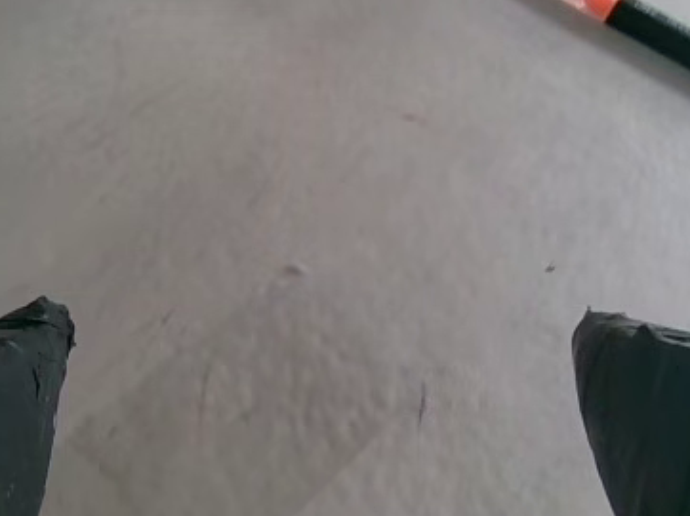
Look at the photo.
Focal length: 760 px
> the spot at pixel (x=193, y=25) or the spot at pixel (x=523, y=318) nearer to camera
the spot at pixel (x=523, y=318)
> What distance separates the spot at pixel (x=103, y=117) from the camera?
21.7 centimeters
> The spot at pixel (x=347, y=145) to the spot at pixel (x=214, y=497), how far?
11.4 centimeters
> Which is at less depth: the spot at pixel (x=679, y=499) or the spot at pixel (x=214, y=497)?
the spot at pixel (x=679, y=499)
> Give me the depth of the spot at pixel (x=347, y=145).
22.8 centimeters
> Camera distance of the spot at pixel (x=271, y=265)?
19.8 centimeters
